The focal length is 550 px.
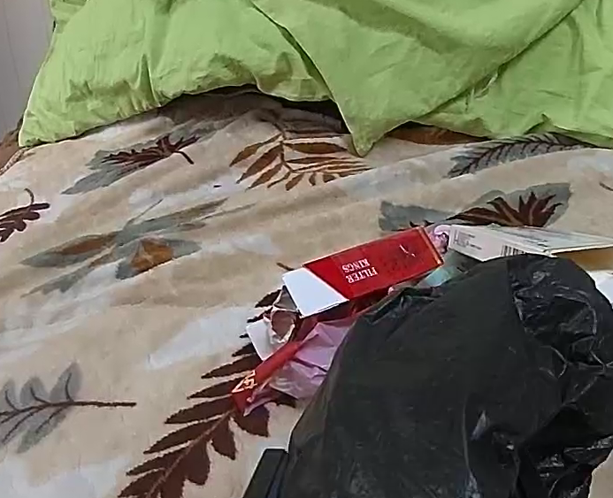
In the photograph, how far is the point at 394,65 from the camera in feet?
1.610

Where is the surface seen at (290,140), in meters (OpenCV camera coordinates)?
(-0.017, -0.105, 0.518)

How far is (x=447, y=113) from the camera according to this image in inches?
20.46

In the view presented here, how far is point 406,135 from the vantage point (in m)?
0.527

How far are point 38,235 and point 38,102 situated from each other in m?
0.292

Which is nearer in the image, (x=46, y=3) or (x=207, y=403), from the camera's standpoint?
(x=207, y=403)

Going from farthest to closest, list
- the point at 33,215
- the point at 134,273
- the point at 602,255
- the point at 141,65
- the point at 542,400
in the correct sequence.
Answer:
the point at 141,65
the point at 33,215
the point at 134,273
the point at 602,255
the point at 542,400

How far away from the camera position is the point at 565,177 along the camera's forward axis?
0.434 metres

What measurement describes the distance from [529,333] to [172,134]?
1.698 ft

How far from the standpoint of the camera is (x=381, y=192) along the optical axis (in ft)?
1.388

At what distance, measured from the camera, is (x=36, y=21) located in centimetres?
84.2

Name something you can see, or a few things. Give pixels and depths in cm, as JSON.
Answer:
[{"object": "leaf-patterned blanket", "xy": [1, 370], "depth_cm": 28.3}, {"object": "crumpled black plastic bag", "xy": [443, 467], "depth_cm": 7.8}, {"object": "rumpled green duvet", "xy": [443, 7], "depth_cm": 49.0}]

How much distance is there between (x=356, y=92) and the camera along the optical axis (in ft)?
1.602

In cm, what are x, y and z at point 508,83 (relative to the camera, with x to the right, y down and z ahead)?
(20.5, -18.0, 52.9)

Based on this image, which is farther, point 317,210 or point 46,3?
point 46,3

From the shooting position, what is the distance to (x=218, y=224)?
1.307ft

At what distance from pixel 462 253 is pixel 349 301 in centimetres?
9.1

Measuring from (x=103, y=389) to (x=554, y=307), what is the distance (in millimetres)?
228
